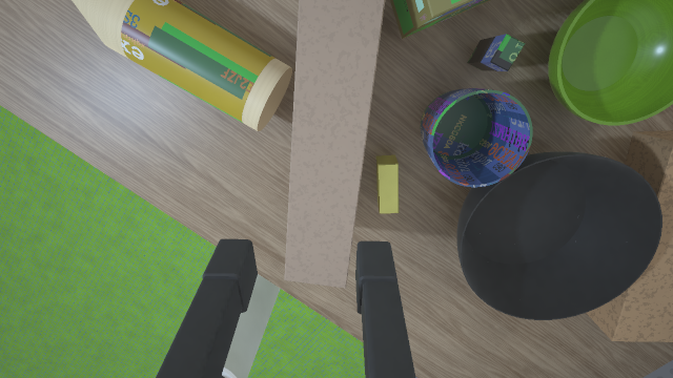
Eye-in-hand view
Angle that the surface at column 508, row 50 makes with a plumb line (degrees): 90
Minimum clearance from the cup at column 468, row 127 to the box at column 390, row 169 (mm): 28
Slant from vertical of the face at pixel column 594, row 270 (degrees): 16
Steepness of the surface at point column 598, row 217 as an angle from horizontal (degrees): 67
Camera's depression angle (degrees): 69
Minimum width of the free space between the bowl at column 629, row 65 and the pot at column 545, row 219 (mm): 26
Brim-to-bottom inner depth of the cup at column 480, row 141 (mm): 74
